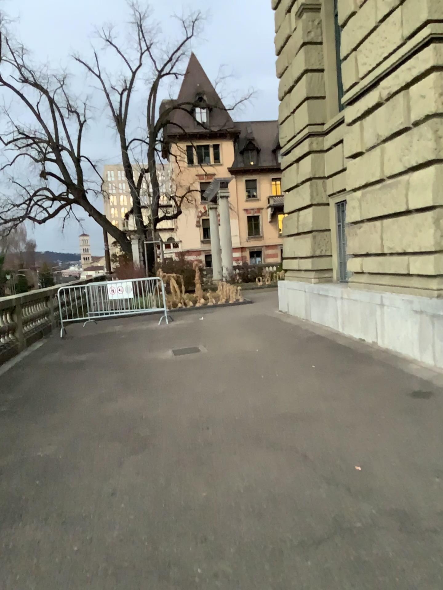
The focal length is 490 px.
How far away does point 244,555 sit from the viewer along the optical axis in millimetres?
2338

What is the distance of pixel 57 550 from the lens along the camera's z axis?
8.38 feet

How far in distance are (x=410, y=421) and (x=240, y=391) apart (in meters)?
1.74

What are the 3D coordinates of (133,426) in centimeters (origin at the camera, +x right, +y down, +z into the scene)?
(-76, 121, 427)

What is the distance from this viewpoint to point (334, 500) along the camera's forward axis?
2.75m

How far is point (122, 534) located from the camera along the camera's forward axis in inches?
104

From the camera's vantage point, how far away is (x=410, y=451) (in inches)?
129

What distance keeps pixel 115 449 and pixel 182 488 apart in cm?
95

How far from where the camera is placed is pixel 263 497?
2852 mm

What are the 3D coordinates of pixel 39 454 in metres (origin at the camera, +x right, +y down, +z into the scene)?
(-1.43, 1.31, 3.86)

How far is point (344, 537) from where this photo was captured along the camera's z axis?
2.41 m

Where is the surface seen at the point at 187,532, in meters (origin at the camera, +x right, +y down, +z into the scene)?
(-0.18, 1.29, 2.58)

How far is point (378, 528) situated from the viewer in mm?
2459

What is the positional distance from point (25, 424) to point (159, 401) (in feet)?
4.16

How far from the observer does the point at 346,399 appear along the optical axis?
4.48 meters
